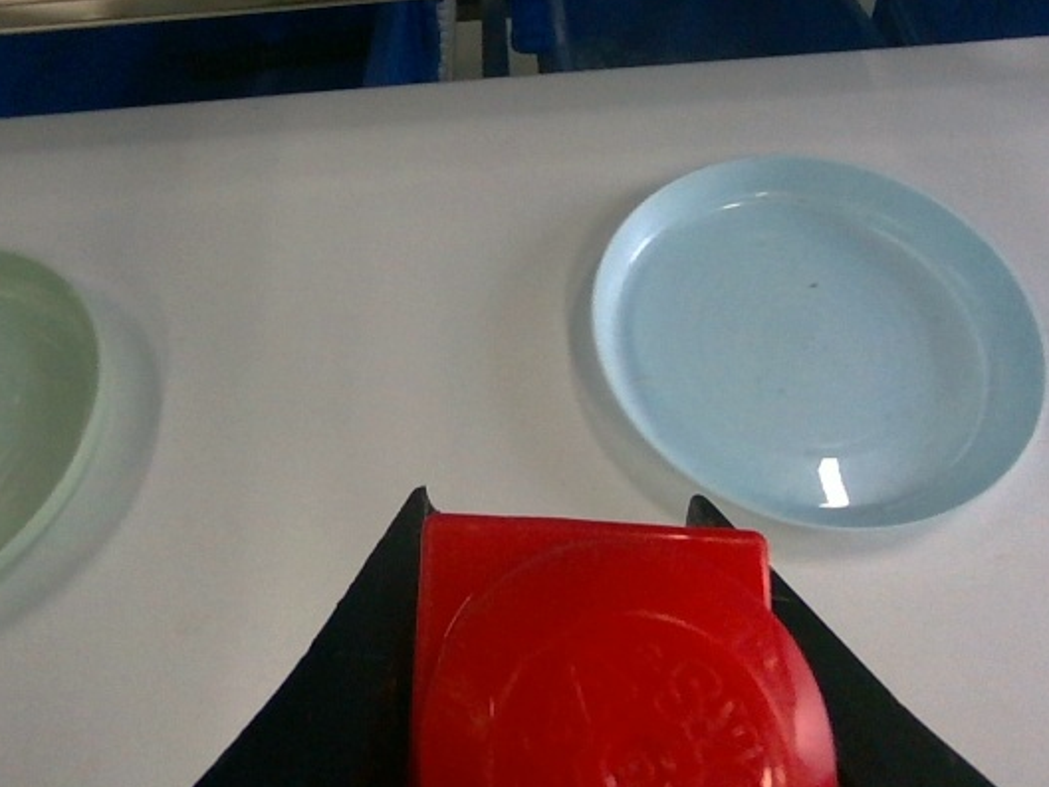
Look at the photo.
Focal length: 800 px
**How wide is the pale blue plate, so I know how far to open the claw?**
Around 0.184 m across.

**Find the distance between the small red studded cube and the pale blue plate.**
0.320 m or so.

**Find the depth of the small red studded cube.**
0.061 m or so.

